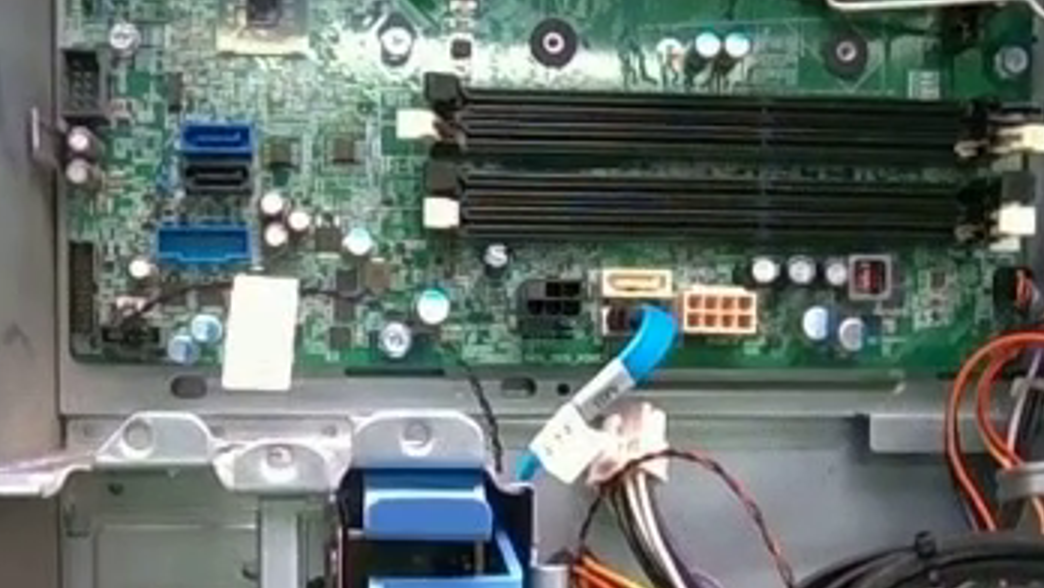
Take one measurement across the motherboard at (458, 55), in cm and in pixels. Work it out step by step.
Real size: about 24.4 cm
Endpoints: (61, 55), (1030, 55)
Size in pixels = 1030 - 61 = 969 px
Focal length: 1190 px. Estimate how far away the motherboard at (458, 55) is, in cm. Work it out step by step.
Distance from the camera = focal length * real size / size in pixels = 1190 * 24.4 / 969 = 30.0 cm
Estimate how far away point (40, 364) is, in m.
0.28
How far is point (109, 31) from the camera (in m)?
0.29
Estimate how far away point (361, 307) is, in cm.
29.4
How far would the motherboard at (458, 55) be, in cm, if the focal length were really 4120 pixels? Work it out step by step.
Distance from the camera = focal length * real size / size in pixels = 4120 * 24.4 / 969 = 103.7 cm
